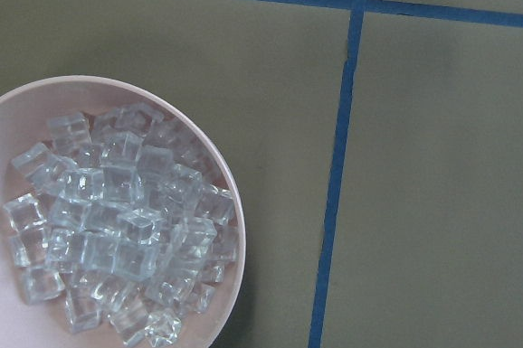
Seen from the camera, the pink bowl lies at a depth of 30.1 centimeters.
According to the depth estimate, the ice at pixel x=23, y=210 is 31.1 centimeters from the camera.
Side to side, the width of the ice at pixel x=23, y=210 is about 2.2 centimeters.
